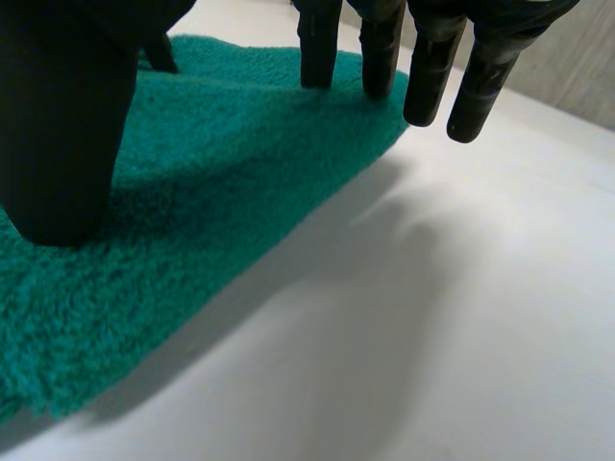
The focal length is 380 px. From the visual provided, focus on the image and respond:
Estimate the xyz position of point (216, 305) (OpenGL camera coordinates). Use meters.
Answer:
(-0.041, -0.037, -0.177)

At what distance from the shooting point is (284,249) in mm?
211

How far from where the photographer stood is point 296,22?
2.137ft

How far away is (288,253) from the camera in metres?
0.21

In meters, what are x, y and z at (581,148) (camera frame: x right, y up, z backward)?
(0.297, 0.084, -0.400)

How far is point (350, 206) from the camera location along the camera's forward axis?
0.813ft

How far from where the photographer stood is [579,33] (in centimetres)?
48.1

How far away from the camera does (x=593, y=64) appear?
1.577 ft

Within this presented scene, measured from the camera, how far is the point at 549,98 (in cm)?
52.6

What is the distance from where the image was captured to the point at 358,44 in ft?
2.00

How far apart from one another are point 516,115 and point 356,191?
305 mm

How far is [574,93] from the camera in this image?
503 millimetres

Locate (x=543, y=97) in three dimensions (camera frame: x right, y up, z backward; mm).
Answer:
(339, 184, -531)
